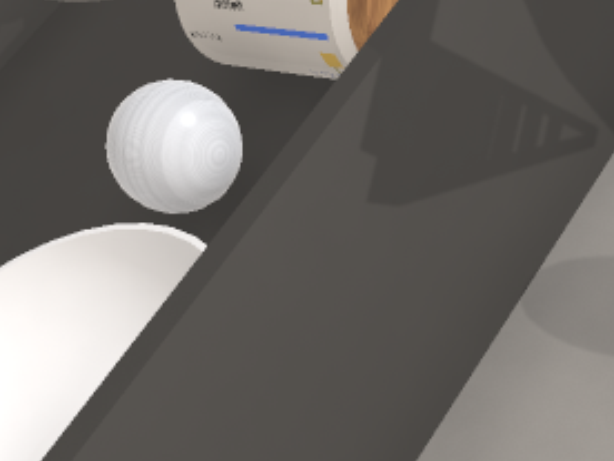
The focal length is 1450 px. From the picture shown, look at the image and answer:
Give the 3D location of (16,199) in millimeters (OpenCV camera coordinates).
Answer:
(-137, -14, 722)

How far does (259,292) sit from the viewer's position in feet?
1.414

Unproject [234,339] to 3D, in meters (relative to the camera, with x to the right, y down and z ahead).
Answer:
(-0.021, 0.032, 0.427)

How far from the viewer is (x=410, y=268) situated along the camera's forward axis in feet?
1.569

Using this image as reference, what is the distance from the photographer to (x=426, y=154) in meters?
0.475

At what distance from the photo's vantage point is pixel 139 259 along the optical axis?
1.923 ft

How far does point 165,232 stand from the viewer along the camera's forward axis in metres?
0.568

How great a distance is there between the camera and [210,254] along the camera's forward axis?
42.4 cm

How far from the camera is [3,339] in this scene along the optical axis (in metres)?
0.606

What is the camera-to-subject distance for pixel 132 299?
0.593 metres

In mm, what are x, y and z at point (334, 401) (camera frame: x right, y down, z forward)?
(9, 54, 462)

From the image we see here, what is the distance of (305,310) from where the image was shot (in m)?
0.446
